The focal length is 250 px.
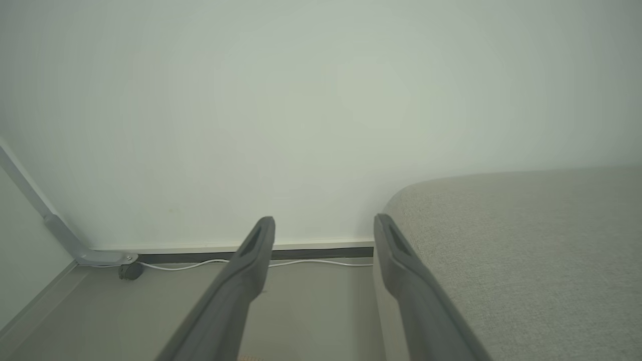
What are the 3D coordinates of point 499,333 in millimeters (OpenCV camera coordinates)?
(161, 120, 215)

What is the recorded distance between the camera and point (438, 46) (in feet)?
1.506

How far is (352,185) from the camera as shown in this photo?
0.646 m

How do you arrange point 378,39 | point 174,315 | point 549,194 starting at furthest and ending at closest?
point 174,315 > point 378,39 > point 549,194

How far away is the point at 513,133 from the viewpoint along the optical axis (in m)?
0.545

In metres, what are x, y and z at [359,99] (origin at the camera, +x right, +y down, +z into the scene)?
(0.082, -0.214, 0.521)

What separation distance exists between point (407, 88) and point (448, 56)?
9.1 centimetres

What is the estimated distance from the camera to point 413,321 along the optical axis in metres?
0.068

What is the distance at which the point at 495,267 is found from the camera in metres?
0.266

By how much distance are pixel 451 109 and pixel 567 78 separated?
23.1 centimetres

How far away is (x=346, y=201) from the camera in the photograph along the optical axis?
26.62 inches

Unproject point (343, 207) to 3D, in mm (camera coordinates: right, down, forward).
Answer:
(65, 21, 689)

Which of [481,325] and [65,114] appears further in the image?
[65,114]

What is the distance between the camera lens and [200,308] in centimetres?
6.6

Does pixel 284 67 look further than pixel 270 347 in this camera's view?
No

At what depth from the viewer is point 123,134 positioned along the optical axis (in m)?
0.588

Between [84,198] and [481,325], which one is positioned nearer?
[481,325]

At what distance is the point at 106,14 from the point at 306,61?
394mm

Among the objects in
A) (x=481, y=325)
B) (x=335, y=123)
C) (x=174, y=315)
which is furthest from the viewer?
(x=174, y=315)

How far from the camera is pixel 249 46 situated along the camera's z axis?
0.475m

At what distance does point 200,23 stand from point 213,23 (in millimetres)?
25

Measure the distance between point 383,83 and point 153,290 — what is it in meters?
0.856

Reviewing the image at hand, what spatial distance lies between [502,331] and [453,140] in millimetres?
454
